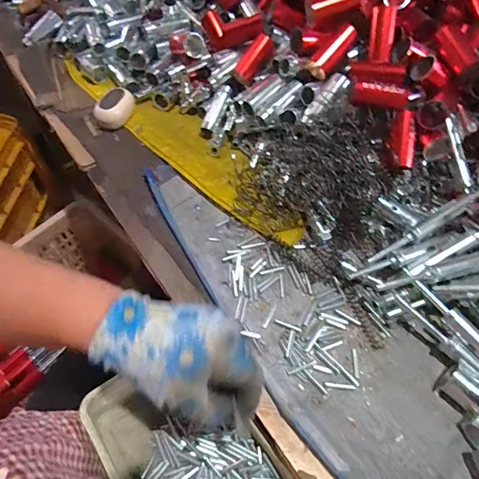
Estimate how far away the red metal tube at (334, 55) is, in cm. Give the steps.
Edge pixels: (311, 74), (356, 29)
Real size ~ 7.7 cm
Size in pixels = sqrt((356 - 311)**2 + (74 - 29)**2) = 64 px
Focal length ~ 380 px
Distance from the camera = focal length * real size / size in pixels = 380 * 7.7 / 64 = 45.7 cm
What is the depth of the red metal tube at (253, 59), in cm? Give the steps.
Edge pixels: (269, 38), (238, 81)
Real size ~ 7.3 cm
Size in pixels = sqrt((269 - 238)**2 + (81 - 38)**2) = 53 px
Distance from the camera = focal length * real size / size in pixels = 380 * 7.3 / 53 = 52.3 cm
